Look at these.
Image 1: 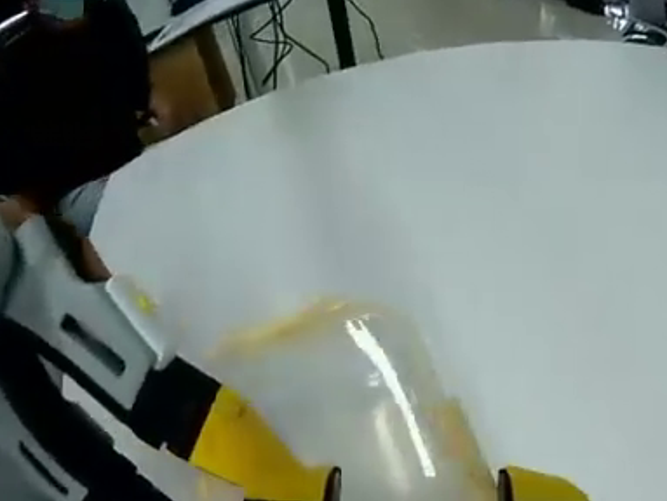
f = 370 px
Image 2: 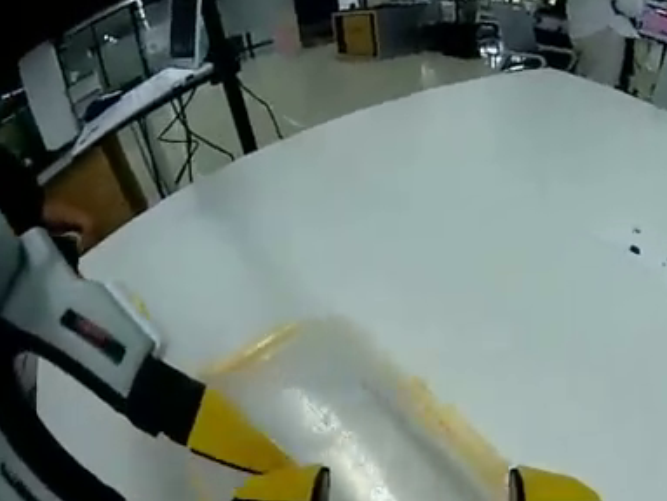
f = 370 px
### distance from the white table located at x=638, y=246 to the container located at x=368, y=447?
303 millimeters

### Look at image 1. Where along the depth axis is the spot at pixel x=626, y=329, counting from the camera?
181 millimeters

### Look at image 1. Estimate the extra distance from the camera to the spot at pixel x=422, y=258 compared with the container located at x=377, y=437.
68 millimeters

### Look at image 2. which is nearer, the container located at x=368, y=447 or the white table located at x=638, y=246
the container

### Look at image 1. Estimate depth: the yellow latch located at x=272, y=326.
249 millimeters

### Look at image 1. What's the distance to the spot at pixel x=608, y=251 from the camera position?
220 millimeters

